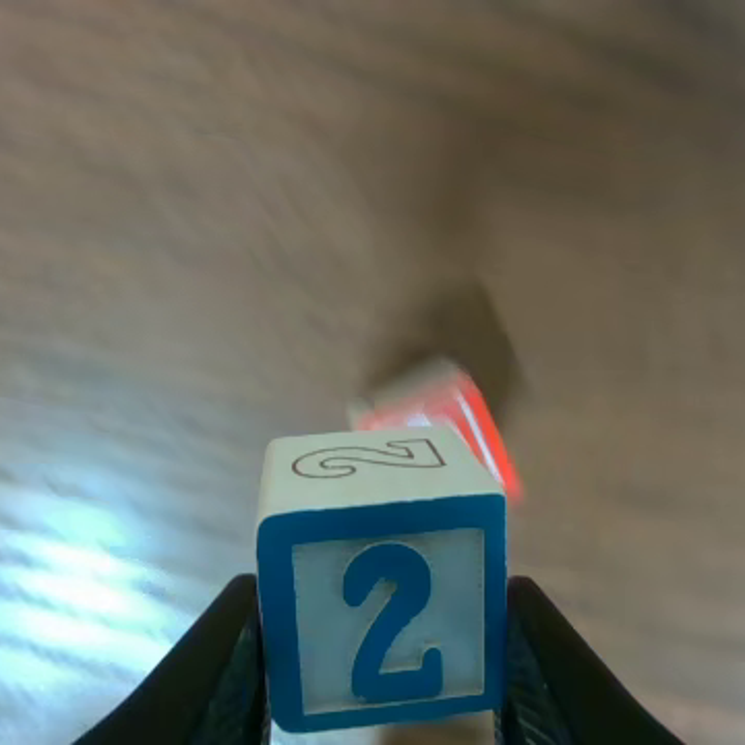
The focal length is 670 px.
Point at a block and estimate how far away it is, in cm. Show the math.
Pixel: (381, 537)
Edges: (259, 586), (506, 570)
Size in pixels = sqrt((506 - 259)^2 + (586 - 570)^2) = 248 px
Real size ≈ 3.0 cm
Depth = focal length * real size / size in pixels = 670 * 3.0 / 248 = 8.1 cm
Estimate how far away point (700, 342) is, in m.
0.189
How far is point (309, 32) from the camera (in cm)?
17.0
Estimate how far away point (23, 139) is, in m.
0.168
